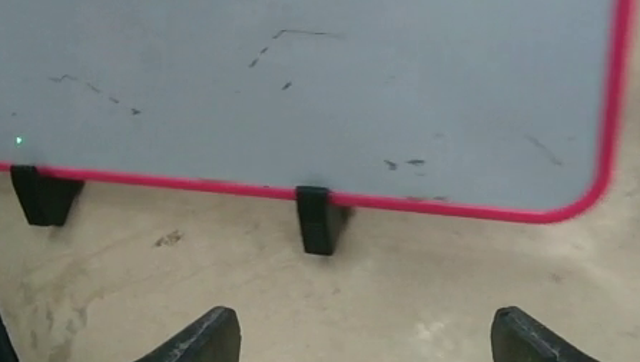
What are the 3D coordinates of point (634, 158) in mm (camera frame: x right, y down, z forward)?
(127, -10, 242)

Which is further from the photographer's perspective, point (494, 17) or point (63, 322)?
point (63, 322)

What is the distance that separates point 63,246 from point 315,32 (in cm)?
19.1

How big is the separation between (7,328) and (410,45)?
0.24 metres

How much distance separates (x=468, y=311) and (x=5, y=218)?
0.25 m

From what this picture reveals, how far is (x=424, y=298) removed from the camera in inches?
9.60

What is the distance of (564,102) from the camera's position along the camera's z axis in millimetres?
182

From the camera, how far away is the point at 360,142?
0.22 m

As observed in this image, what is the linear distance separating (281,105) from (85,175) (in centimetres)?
12.6

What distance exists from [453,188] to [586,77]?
0.202 feet

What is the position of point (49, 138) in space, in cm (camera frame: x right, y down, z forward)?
(-12.1, -1.8, 29.5)

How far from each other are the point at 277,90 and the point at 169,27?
4.2 cm

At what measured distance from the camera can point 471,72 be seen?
0.19 metres

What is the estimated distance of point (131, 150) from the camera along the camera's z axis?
278mm

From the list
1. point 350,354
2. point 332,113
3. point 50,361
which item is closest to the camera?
point 332,113

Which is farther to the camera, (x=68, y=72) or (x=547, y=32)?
(x=68, y=72)

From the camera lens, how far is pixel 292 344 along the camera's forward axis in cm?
25.4

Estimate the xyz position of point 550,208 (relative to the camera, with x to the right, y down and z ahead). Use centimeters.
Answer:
(7.9, 0.9, 20.8)

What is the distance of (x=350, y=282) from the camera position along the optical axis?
25.8 cm

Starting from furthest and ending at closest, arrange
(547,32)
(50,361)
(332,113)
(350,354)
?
(50,361) → (350,354) → (332,113) → (547,32)

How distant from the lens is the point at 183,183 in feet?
0.91

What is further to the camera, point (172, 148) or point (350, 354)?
point (172, 148)

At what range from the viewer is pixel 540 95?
0.18 metres
